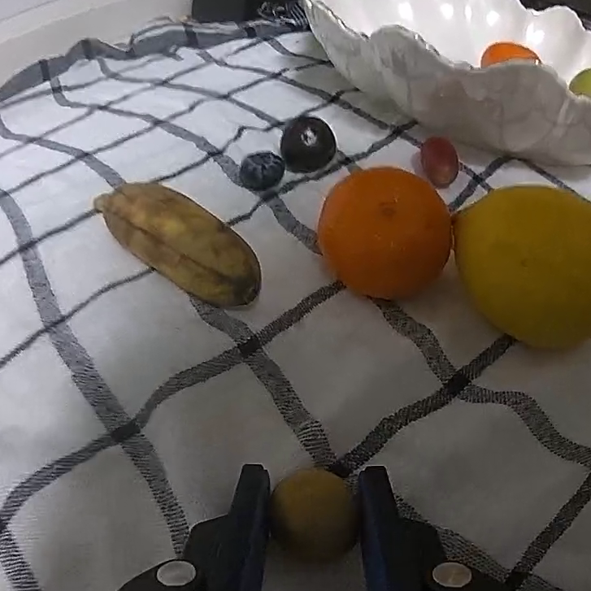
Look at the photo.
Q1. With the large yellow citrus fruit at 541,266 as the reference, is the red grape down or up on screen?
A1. Up

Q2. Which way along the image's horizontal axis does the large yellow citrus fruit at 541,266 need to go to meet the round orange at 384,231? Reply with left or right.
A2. Left

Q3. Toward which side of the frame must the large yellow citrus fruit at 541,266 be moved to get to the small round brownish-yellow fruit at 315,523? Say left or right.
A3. Left

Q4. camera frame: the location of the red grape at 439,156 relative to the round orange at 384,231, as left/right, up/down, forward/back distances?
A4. Right by 0.040 metres, up by 0.059 metres, forward by 0.072 metres

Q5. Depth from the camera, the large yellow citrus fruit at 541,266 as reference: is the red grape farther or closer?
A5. Farther

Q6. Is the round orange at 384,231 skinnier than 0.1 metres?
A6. Yes

